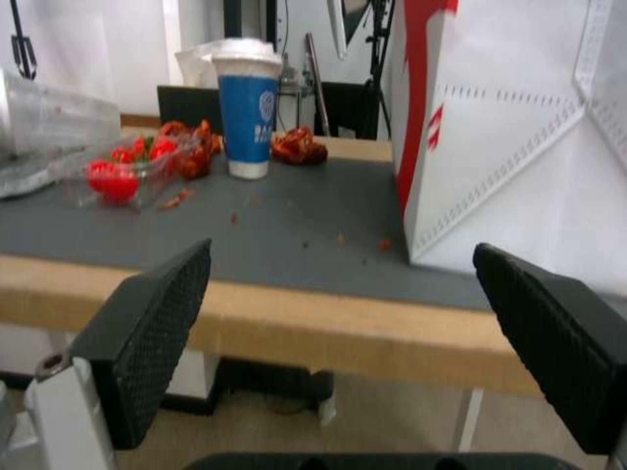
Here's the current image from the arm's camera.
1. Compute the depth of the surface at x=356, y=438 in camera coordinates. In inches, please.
41.0 inches, roughly.
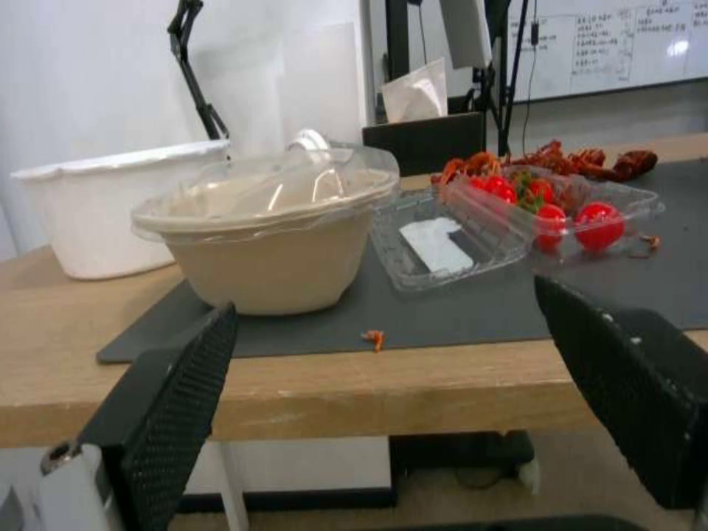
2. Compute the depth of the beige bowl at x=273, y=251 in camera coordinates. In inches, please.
8.5 inches, roughly.
